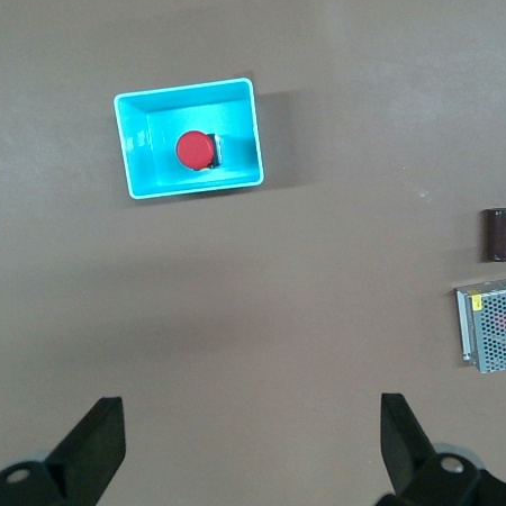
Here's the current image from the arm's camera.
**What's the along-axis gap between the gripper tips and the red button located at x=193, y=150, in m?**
Around 0.290 m to go.

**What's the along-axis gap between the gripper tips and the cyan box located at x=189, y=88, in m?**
Around 0.292 m to go.

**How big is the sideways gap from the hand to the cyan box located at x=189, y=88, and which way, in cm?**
Should be 8.4 cm to the left.

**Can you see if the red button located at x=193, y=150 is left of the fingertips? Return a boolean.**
True

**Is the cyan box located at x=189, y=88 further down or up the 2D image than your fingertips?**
The cyan box located at x=189, y=88 is further up in the 2D image.

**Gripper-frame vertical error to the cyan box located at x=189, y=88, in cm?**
It's 19.1 cm up in the gripper's frame.

